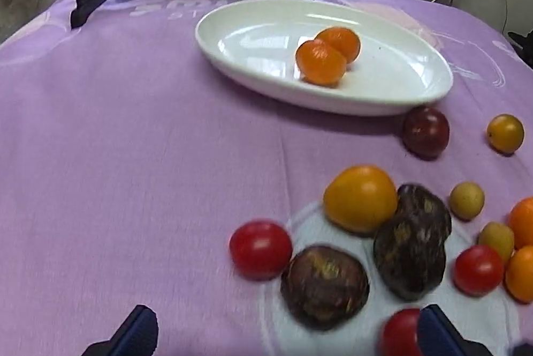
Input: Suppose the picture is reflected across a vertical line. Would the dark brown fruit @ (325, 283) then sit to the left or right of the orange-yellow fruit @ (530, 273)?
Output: Right.
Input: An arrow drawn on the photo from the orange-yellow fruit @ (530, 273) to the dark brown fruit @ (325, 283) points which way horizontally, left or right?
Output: Left.
